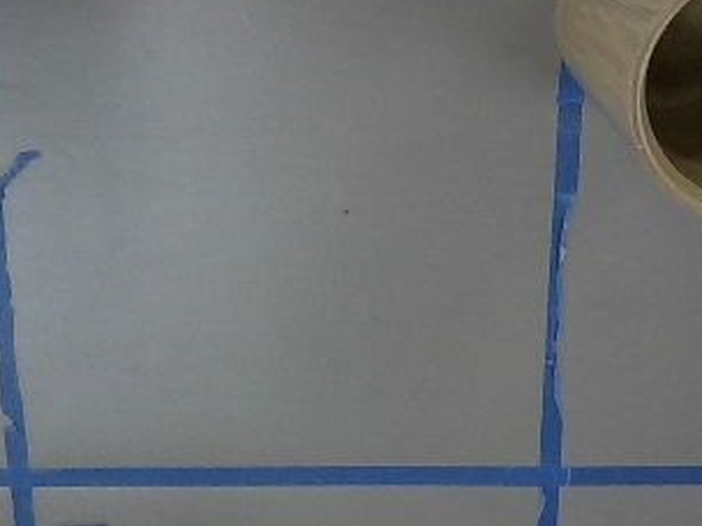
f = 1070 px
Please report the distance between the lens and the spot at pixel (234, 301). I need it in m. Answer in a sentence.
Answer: The distance between the lens and the spot at pixel (234, 301) is 0.475 m.
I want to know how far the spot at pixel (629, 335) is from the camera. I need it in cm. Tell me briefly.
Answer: The spot at pixel (629, 335) sits 47.7 cm from the camera.
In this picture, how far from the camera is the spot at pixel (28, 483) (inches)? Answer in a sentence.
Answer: Looking through the camera, the spot at pixel (28, 483) is about 20.2 in away.
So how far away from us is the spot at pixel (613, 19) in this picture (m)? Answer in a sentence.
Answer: The range from the camera to the spot at pixel (613, 19) is 0.332 m.
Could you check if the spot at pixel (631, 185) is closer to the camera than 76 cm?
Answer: Yes.
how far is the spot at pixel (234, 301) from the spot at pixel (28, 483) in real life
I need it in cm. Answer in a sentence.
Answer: As the crow flies, the spot at pixel (28, 483) to the spot at pixel (234, 301) is 13.7 cm.
